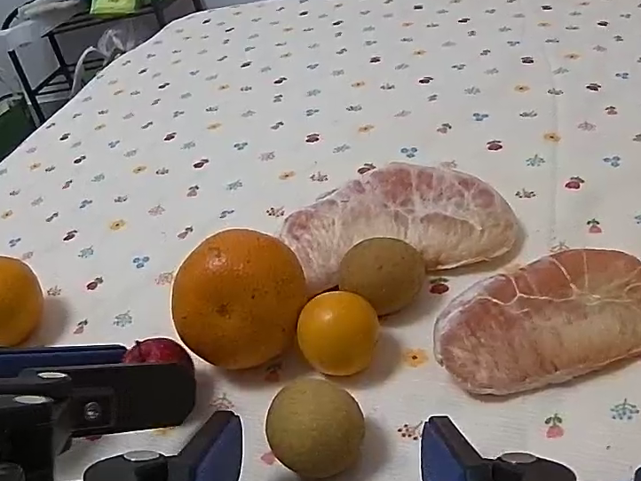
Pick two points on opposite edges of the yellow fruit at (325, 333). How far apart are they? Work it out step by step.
Physical size ≈ 2.4 cm
Edges: (296, 333), (377, 333)
Size in pixels = 377 − 296 = 81 px
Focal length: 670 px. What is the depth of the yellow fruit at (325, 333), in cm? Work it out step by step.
Depth = focal length × physical size / size in pixels = 670 × 2.4 / 81 = 19.9 cm
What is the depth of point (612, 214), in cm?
22.8
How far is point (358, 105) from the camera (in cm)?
33.0
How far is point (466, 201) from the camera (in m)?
0.226
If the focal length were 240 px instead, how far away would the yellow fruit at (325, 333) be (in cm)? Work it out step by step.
Depth = focal length × physical size / size in pixels = 240 × 2.4 / 81 = 7.1 cm
